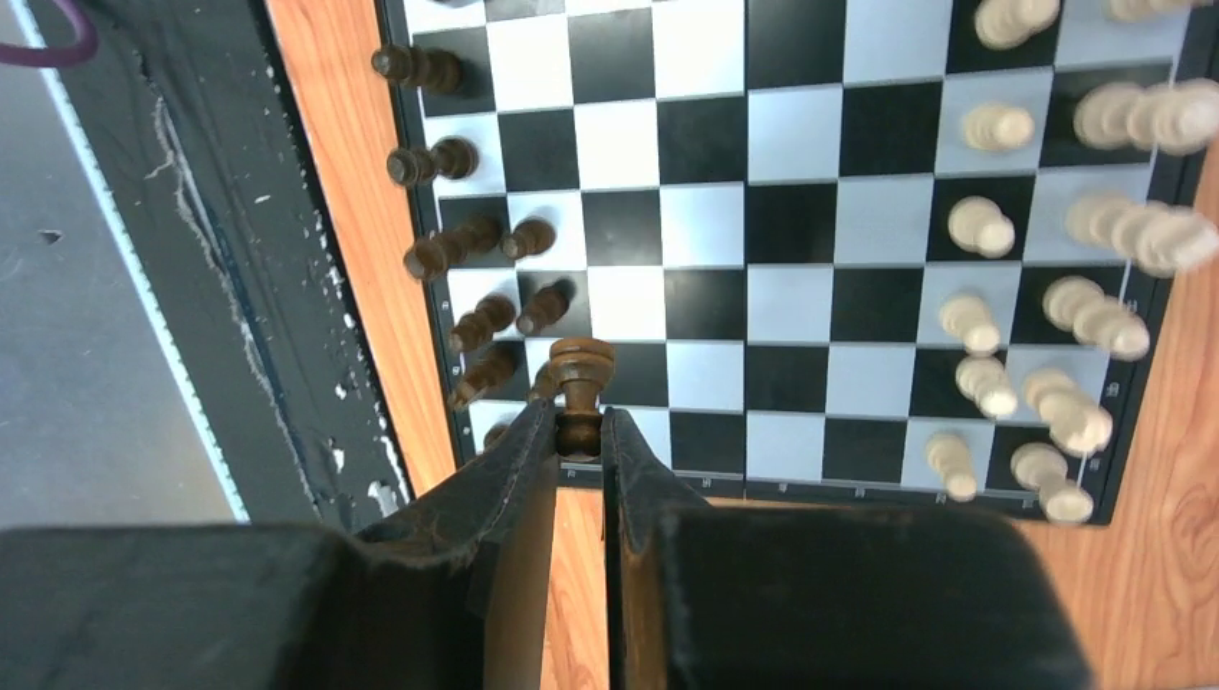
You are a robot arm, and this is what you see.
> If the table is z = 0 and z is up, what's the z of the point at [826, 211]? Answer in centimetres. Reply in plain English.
It's 1.7 cm up.
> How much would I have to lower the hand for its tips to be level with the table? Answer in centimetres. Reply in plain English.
The tips are 13.0 cm up.
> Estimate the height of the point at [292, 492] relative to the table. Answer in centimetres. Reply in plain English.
It's 0.0 cm up.
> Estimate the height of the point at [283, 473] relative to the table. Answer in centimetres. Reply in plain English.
Its height is 0.0 cm.
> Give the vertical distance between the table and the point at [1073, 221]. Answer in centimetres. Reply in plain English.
It's 2.3 cm up.
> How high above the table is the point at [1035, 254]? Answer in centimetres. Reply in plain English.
Its height is 1.8 cm.
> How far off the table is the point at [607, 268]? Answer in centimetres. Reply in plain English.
Its height is 1.6 cm.
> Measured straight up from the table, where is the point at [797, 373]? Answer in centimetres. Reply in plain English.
It's 1.7 cm up.
